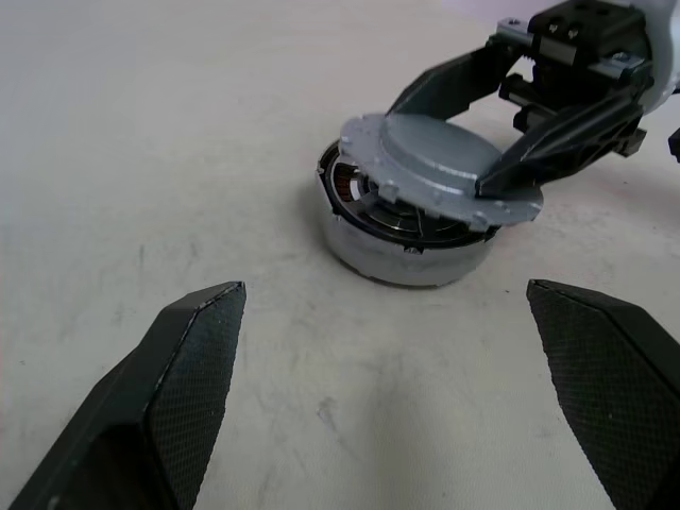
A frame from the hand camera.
Which one is deeper in the image, the spot at pixel 502,96 or the motor housing at 409,250?
The spot at pixel 502,96
Which of the lid at 442,162 or the spot at pixel 612,437 is the shorter distance from the camera?
The spot at pixel 612,437
does the camera sit more than 10 cm from the spot at pixel 388,349
Yep
how far is it the lid at 442,162 to the motor housing at 409,250
Answer in centimeters.
4 cm
Taking 9 cm as the threshold, is the spot at pixel 189,426 beyond it from the camera?
Nope
Give me the depth of the spot at pixel 590,458. Answer in centimeters.
8 cm
